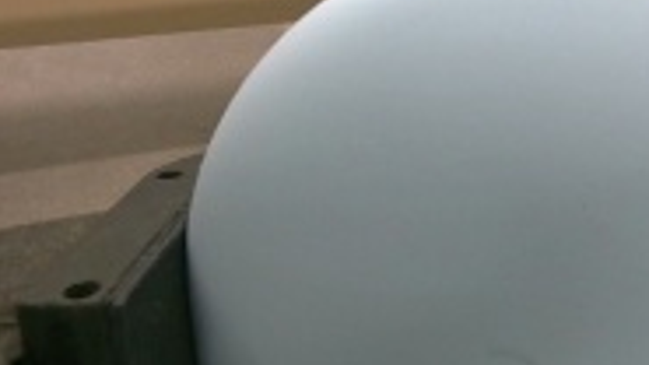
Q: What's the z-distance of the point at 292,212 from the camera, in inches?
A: around 3.0 in
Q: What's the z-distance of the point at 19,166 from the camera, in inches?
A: around 71.3 in
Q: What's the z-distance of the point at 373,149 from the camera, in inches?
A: around 2.9 in
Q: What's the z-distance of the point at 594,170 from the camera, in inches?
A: around 2.7 in
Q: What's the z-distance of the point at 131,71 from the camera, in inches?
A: around 88.0 in
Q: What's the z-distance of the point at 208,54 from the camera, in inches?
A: around 92.0 in
